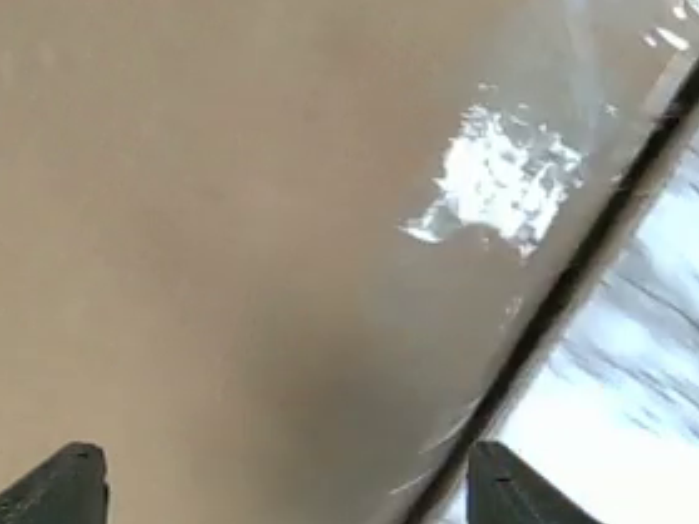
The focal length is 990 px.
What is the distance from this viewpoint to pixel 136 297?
15.5 centimetres

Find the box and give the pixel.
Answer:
(93,104)

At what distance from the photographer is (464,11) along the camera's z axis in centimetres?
12.7

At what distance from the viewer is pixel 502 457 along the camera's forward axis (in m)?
0.133

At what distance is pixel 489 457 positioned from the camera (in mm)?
134

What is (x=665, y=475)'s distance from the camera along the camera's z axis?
28.3 cm

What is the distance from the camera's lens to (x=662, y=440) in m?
0.280

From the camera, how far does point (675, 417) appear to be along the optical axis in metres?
0.277

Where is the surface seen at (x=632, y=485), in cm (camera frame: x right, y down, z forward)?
(8.3, 6.5, 28.5)

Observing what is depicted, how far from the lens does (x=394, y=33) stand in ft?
0.426
